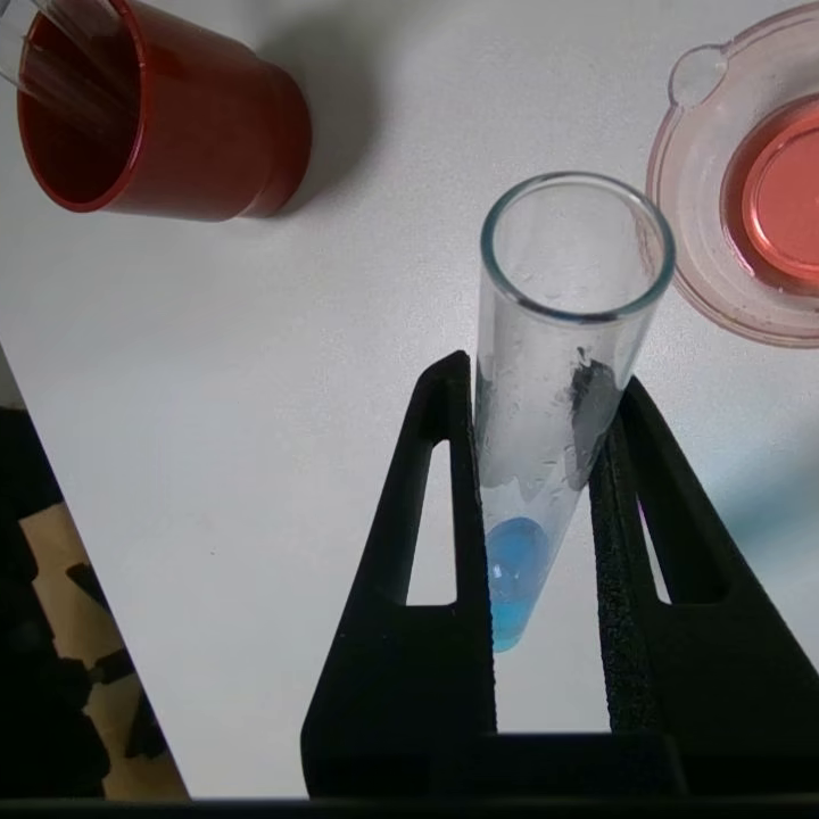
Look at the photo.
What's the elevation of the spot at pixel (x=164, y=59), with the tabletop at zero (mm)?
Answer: Approximately 85mm
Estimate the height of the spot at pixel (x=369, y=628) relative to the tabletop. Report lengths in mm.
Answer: Approximately 200mm
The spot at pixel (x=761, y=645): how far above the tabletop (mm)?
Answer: Approximately 182mm
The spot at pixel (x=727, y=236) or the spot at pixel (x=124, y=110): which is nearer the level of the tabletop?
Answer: The spot at pixel (x=727, y=236)
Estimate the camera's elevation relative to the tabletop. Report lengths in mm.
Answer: Approximately 259mm
